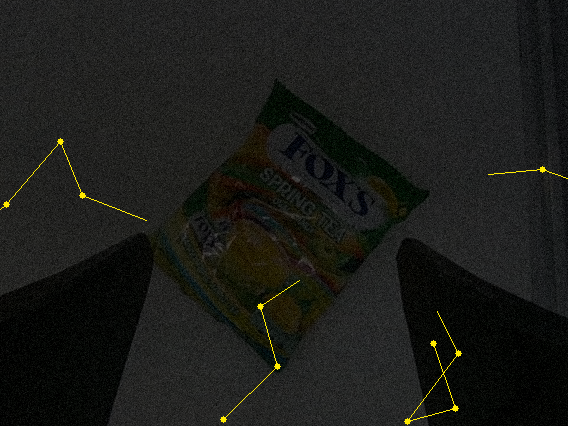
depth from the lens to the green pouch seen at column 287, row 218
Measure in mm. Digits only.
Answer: 318
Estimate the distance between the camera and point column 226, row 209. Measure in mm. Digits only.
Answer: 318
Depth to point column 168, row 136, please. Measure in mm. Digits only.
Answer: 347
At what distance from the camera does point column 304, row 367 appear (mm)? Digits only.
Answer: 349
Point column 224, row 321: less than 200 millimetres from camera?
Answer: No.
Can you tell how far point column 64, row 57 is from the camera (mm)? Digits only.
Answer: 344
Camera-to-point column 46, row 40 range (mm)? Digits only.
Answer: 344
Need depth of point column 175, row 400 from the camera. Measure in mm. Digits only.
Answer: 345
